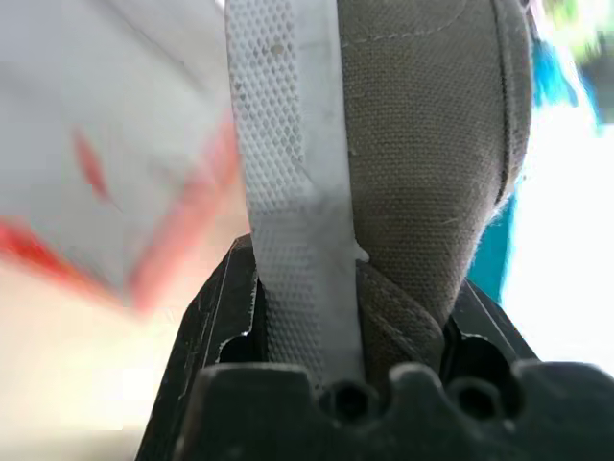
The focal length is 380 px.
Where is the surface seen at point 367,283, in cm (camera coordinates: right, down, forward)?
(1.1, 0.9, 6.5)

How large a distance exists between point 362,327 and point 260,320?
1.8cm

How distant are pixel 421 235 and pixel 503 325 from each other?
2.2 cm

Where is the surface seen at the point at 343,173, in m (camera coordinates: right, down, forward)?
(0.007, -0.010, 0.067)

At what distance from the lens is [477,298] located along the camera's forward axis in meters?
0.074

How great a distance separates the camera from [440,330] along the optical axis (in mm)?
66

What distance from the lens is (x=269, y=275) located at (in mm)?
69

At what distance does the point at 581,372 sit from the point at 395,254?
3.2 centimetres

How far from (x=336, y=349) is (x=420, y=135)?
0.041 metres

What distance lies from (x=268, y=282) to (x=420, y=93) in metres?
0.045

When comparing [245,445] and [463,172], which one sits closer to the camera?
[245,445]

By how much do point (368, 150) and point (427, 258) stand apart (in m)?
0.022

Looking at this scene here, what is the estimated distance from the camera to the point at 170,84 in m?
0.253

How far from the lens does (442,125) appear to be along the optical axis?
0.070 meters

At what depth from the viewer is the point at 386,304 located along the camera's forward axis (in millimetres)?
64

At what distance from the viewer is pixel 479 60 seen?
7.4 centimetres

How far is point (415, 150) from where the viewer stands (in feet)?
0.223

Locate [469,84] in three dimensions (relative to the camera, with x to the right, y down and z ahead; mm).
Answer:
(32, -28, 72)

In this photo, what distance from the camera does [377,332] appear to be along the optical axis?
65 mm

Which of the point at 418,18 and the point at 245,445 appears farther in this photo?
the point at 418,18
